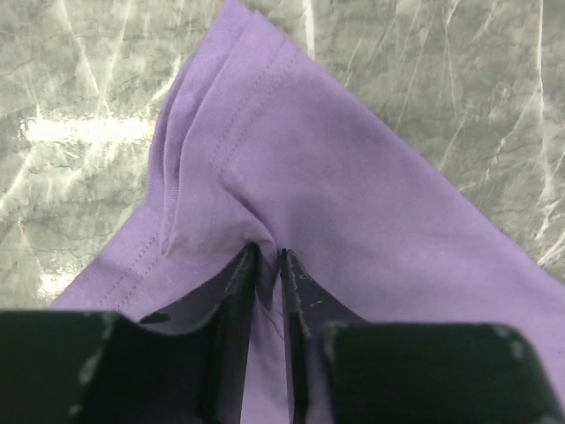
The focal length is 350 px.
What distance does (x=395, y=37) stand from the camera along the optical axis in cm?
14.6

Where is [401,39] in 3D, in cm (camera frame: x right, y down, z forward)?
(5.1, -7.5, 14.6)

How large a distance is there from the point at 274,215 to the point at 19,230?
0.335 ft

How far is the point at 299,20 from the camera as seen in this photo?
138 mm

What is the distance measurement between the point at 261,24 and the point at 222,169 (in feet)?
0.19

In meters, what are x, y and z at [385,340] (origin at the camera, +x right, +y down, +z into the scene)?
(0.010, 0.012, 0.032)

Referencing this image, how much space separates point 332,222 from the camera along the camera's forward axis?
0.15 m

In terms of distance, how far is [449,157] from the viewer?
0.527 ft

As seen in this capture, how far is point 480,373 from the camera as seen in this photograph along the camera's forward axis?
0.03m

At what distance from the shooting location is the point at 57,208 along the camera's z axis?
0.14 m

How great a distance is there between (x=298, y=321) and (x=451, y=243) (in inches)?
4.72

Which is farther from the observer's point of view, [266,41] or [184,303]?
[266,41]

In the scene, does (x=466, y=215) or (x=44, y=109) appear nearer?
(x=44, y=109)

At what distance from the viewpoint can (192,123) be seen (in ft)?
0.45

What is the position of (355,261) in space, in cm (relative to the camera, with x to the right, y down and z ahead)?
(3.4, 2.2, 15.9)

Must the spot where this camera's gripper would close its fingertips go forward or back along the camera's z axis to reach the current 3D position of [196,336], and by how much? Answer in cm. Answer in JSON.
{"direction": "back", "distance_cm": 9.6}

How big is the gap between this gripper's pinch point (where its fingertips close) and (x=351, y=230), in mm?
40

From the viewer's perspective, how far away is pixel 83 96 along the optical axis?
5.14 inches

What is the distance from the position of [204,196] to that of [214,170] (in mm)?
11

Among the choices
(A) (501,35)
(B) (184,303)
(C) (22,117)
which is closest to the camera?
(B) (184,303)

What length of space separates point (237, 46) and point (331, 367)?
132 mm

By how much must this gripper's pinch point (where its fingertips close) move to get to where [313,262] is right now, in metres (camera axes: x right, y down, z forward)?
(0.021, 0.004, 0.007)

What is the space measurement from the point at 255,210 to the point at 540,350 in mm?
175

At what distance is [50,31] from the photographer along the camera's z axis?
125 mm

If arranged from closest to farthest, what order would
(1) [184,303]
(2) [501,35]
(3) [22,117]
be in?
(1) [184,303]
(3) [22,117]
(2) [501,35]

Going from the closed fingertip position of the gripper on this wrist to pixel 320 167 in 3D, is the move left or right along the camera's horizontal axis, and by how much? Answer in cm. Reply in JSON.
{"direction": "right", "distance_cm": 2.3}

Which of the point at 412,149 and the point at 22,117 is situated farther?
the point at 412,149
